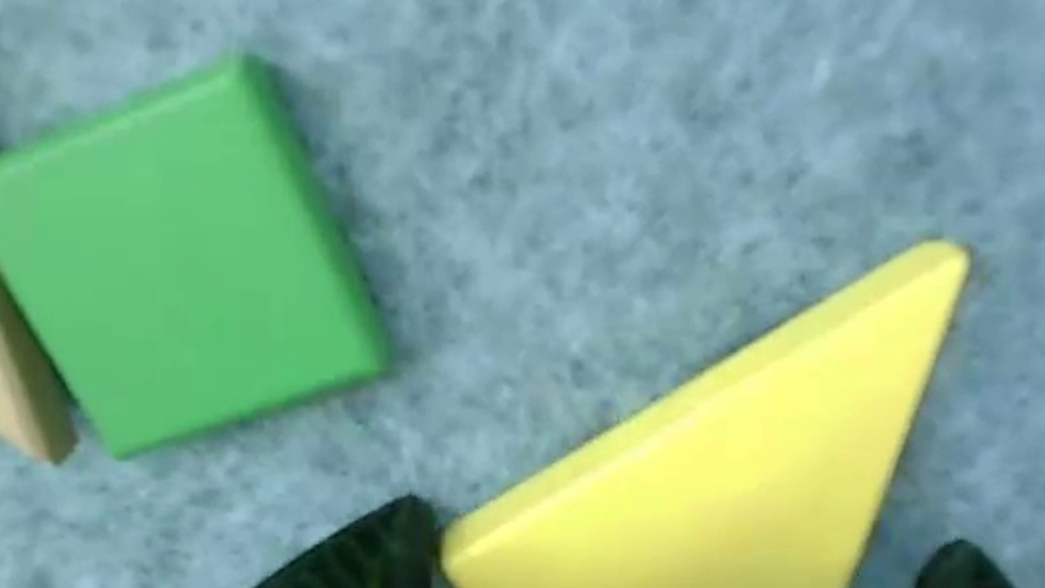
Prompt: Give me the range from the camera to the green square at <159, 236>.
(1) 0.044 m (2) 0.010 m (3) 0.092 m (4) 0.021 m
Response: 3

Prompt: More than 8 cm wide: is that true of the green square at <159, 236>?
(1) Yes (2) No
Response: 2

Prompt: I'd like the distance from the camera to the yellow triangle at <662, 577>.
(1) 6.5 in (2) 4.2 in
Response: 2

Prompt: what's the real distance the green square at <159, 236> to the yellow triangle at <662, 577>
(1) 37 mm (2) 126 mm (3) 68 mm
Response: 3

